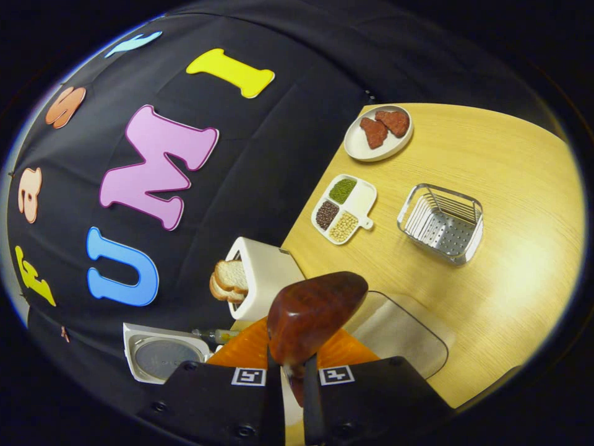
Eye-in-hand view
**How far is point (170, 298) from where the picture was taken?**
22.6in

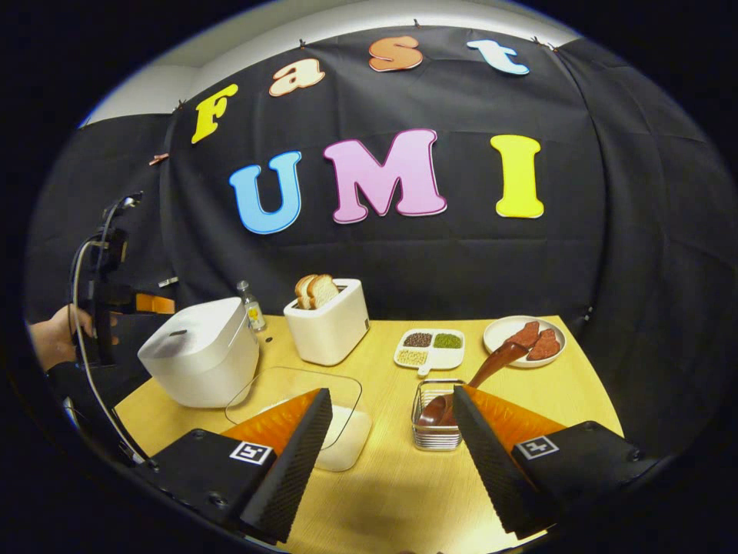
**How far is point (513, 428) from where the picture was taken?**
3.0in

